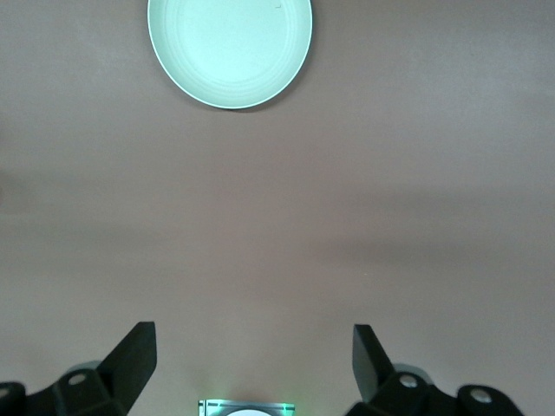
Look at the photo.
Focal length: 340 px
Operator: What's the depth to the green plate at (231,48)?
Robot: 48.6 cm
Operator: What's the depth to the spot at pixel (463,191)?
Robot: 54.6 cm
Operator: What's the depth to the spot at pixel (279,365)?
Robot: 63.8 cm
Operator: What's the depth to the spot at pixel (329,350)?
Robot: 62.8 cm
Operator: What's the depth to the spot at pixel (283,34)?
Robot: 48.0 cm
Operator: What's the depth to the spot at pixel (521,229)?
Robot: 56.3 cm
